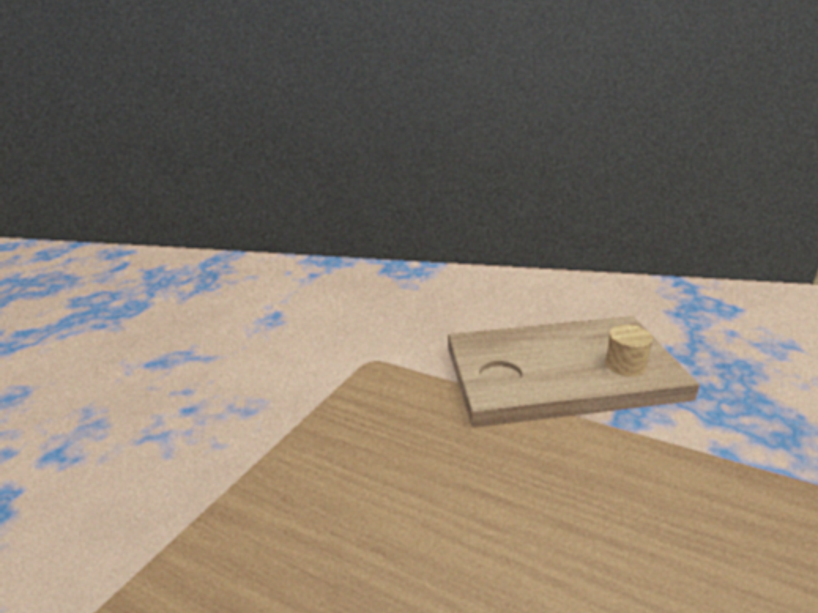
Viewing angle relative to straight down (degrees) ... 62
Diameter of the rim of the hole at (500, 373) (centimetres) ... 2.1
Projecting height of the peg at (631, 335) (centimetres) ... 1.7
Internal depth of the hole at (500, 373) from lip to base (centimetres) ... 0.4
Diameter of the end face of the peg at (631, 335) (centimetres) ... 1.9
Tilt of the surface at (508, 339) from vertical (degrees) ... 90
